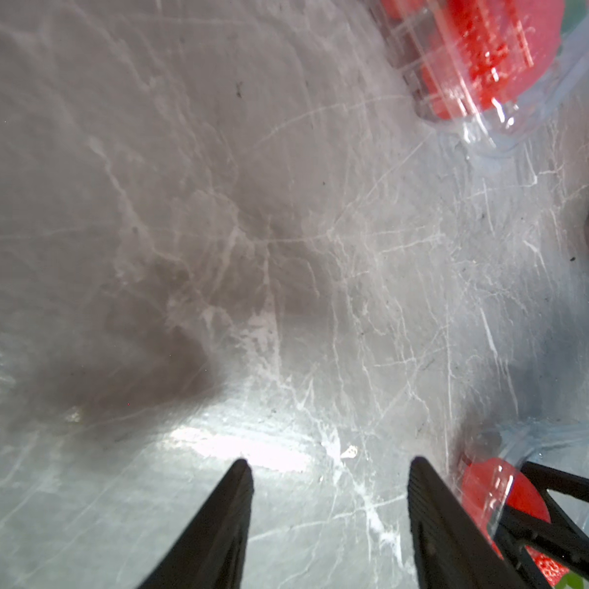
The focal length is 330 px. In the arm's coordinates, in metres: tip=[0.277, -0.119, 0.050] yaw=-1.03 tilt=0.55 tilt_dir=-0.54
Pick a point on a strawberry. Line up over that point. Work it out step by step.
Strawberry: at (501, 38)
Spot straight below the gripper: (288, 411)
Offset right in the image: about 0.051 m
Offset up in the image: about 0.114 m
Image right, in the arm's axes = (cos(yaw), sin(yaw)) = (cos(-1.03), sin(-1.03)) = (0.515, -0.857)
Image up, in the arm's axes = (-sin(yaw), cos(yaw)) = (0.857, 0.515)
Move = offset right * image right + offset up * image up = 0.051 * (0.515, -0.857) + 0.114 * (0.857, 0.515) = (0.124, 0.015) m
New position = tip + move = (0.277, -0.119) + (0.124, 0.015) = (0.401, -0.104) m
Length of the move = sqrt(0.124^2 + 0.015^2) = 0.125 m
Lined up to begin with (within 0.02 m)? 0.125 >= 0.02, so no
